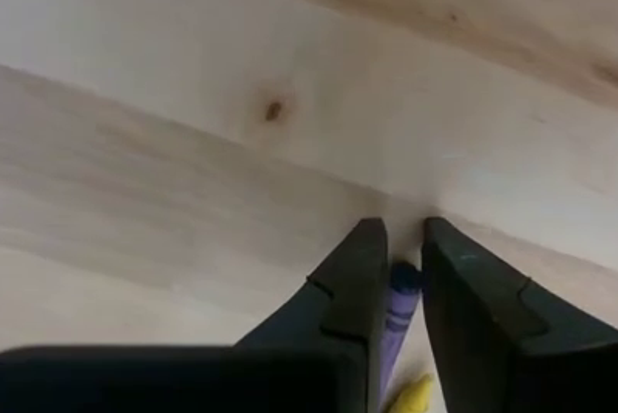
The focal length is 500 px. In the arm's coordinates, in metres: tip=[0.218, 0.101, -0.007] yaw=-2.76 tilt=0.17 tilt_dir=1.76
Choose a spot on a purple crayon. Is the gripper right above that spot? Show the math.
Purple crayon: at (400, 299)
Spot straight below the gripper: (414, 237)
Offset right in the image ≈ -0.003 m
Offset up in the image ≈ -0.013 m
Image right, in the arm's axes = (cos(yaw), sin(yaw)) = (cos(-2.76), sin(-2.76)) = (-0.928, -0.372)
Image up, in the arm's axes = (-sin(yaw), cos(yaw)) = (0.372, -0.928)
Move = offset right * image right + offset up * image up = -0.003 * (-0.928, -0.372) + (-0.013) * (0.372, -0.928) = (-0.002, 0.013) m
Goal = tip + move = (0.218, 0.101) + (-0.002, 0.013) = (0.216, 0.114) m
Distance to move = sqrt((-0.002)^2 + 0.013^2) = 0.013 m
Lined up (within 0.02 m)? 0.013 < 0.02, so yes
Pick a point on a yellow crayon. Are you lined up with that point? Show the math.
Yellow crayon: at (408, 407)
Spot straight below the gripper: (414, 237)
Offset right in the image ≈ 0.001 m
Offset up in the image ≈ -0.051 m
Image right, in the arm's axes = (cos(yaw), sin(yaw)) = (cos(-2.76), sin(-2.76)) = (-0.928, -0.372)
Image up, in the arm's axes = (-sin(yaw), cos(yaw)) = (0.372, -0.928)
Move = offset right * image right + offset up * image up = 0.001 * (-0.928, -0.372) + (-0.051) * (0.372, -0.928) = (-0.020, 0.047) m
Goal = tip + move = (0.218, 0.101) + (-0.020, 0.047) = (0.198, 0.148) m
Distance to move = sqrt((-0.020)^2 + 0.047^2) = 0.051 m
Lined up (within 0.02 m)? 0.051 >= 0.02, so no
